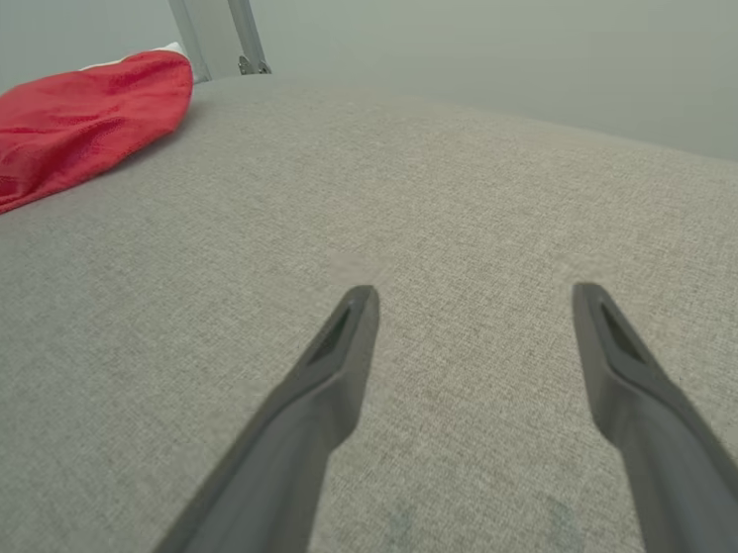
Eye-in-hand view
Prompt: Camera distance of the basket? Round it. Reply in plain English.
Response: I can't spot any basket.

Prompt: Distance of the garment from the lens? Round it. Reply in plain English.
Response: 0.35 m or so.

